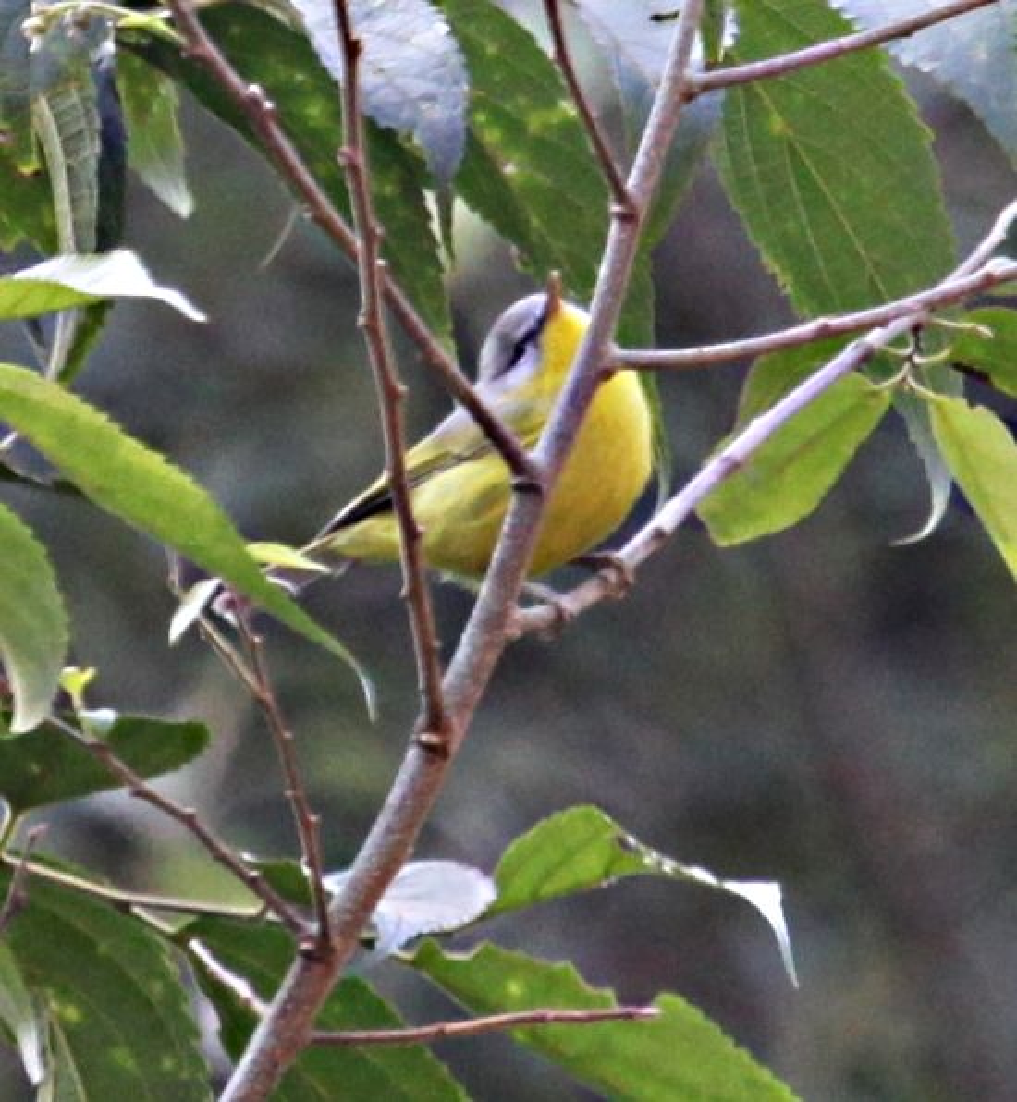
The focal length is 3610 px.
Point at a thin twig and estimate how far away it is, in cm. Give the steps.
Pixel: (485, 1025)
Opposite edges: (311, 1040), (659, 1010)
Apparent span = sqrt((659 - 311)^2 + (1040 - 1010)^2) = 349 px
Actual span ≈ 7.3 cm
Depth = focal length * actual span / apparent span = 3610 * 7.3 / 349 = 75.5 cm
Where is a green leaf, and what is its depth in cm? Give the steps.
Pixel: (317, 137)
Opposite edges: (202, 15), (450, 337)
Apparent span = sqrt((450 - 202)^2 + (337 - 15)^2) = 406 px
Actual span ≈ 9.8 cm
Depth = focal length * actual span / apparent span = 3610 * 9.8 / 406 = 87.1 cm
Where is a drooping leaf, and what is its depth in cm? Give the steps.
Pixel: (603, 862)
Opposite edges: (507, 851), (781, 906)
Apparent span = sqrt((781 - 507)^2 + (906 - 851)^2) = 279 px
Actual span ≈ 6.1 cm
Depth = focal length * actual span / apparent span = 3610 * 6.1 / 279 = 78.9 cm
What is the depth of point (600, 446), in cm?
129.9
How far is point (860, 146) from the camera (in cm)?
87.7
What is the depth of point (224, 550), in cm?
68.5
